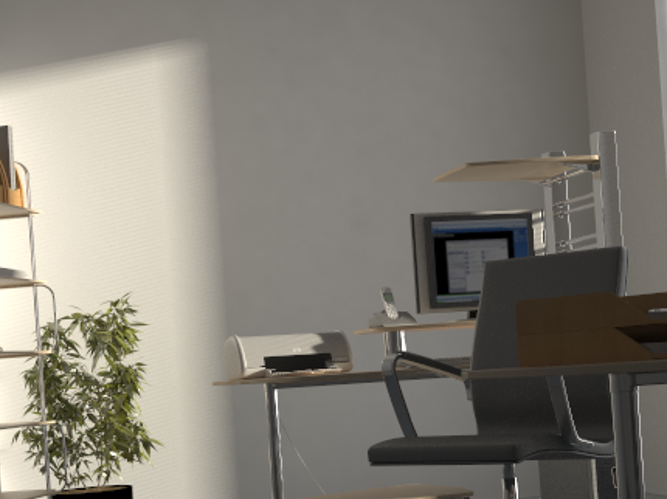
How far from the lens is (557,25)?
7138mm

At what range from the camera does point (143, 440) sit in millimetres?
5968

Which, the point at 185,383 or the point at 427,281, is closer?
the point at 427,281

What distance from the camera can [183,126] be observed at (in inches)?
260

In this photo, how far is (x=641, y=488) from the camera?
212 cm

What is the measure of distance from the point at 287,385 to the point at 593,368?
2.83 meters

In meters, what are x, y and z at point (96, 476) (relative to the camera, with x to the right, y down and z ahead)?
(-1.07, 1.03, 6.36)

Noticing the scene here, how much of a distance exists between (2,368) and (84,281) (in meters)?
0.53

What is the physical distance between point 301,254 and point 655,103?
1830 millimetres

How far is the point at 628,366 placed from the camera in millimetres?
2005

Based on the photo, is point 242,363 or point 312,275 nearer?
point 242,363

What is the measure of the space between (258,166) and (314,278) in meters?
0.59

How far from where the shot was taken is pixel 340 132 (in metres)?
6.80

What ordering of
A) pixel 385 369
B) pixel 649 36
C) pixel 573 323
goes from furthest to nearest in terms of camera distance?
pixel 649 36, pixel 385 369, pixel 573 323

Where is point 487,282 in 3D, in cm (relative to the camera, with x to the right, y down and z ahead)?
(47, 10, 415)

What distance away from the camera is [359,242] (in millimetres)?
6765

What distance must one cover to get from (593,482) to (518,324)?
2464 millimetres

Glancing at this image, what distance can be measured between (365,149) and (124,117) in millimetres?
1142

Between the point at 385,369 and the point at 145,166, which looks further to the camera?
the point at 145,166

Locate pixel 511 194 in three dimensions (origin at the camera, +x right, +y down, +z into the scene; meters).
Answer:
(0.90, -0.28, 6.98)

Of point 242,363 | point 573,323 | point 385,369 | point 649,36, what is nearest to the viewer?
point 573,323

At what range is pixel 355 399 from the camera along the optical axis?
6.68m

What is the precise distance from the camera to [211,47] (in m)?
6.68
